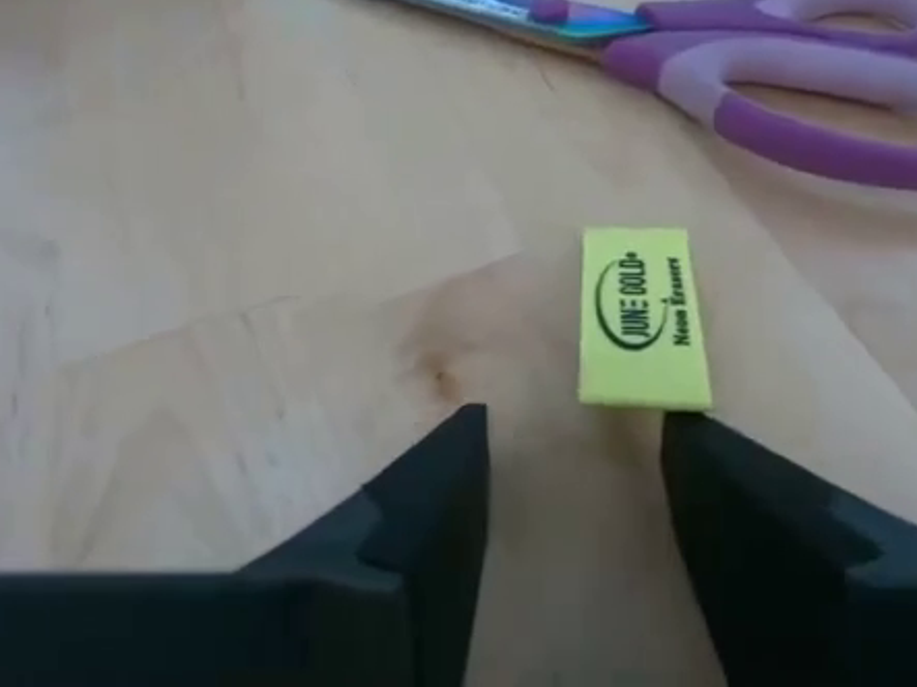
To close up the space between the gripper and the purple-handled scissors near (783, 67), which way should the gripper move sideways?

right

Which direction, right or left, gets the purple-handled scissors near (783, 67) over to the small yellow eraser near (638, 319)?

left

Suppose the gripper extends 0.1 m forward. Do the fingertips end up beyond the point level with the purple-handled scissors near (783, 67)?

yes

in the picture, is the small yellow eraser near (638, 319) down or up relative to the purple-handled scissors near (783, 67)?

down

